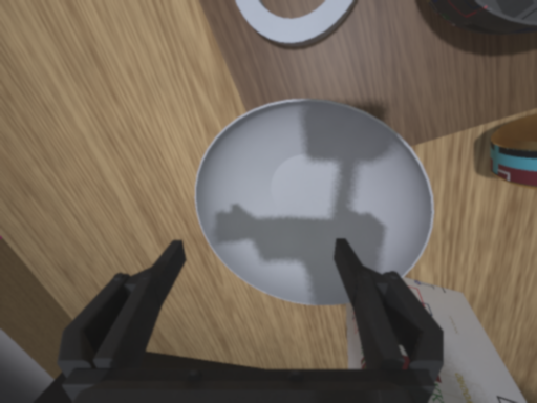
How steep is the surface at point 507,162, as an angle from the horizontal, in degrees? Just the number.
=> 77
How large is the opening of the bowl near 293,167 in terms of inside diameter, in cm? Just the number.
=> 21.0
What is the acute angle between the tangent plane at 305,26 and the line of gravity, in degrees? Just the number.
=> 90
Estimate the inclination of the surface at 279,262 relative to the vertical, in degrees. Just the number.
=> 38
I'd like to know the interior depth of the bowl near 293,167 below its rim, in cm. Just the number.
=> 7.3
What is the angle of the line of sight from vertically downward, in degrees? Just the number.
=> 31
